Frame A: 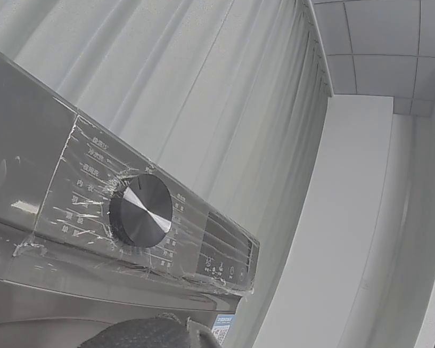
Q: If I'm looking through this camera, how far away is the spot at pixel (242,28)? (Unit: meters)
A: 1.34m
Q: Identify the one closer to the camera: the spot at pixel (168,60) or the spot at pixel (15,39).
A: The spot at pixel (15,39)
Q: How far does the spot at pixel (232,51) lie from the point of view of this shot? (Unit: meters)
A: 1.27m
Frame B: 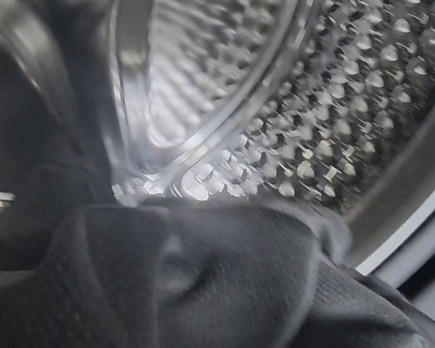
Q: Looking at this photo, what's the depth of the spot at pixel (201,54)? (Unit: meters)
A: 0.26m
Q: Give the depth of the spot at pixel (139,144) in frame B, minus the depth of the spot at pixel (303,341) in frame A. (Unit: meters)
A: -1.92m
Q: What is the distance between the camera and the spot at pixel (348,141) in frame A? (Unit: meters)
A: 2.81m
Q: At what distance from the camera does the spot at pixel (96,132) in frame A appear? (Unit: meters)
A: 0.19m
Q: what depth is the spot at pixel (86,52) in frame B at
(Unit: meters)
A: 0.19m
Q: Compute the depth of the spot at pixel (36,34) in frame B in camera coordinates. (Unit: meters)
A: 0.16m
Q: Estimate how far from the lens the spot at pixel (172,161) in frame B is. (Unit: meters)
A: 0.33m
